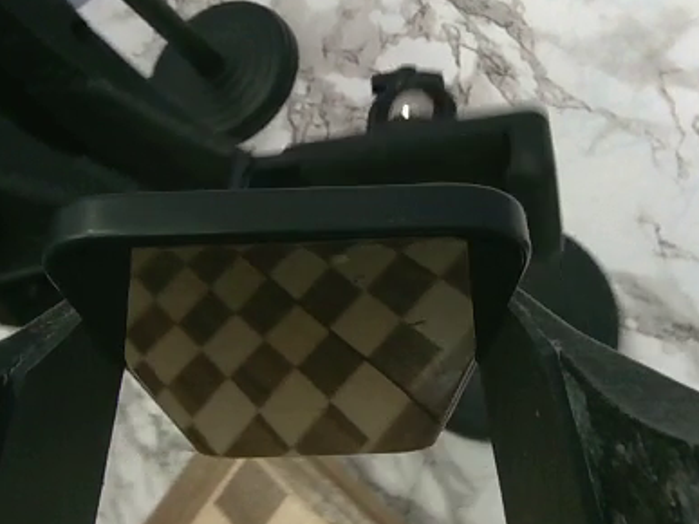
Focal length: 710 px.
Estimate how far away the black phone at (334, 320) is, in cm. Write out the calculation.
True size ≈ 7.0 cm
Opposite edges: (89, 327), (500, 316)
Apparent size = √((500 − 89)² + (327 − 316)²) = 411 px
Depth = focal length × true size / apparent size = 710 × 7.0 / 411 = 12.1 cm
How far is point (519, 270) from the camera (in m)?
0.11
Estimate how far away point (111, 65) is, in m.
0.20
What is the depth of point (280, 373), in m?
0.14
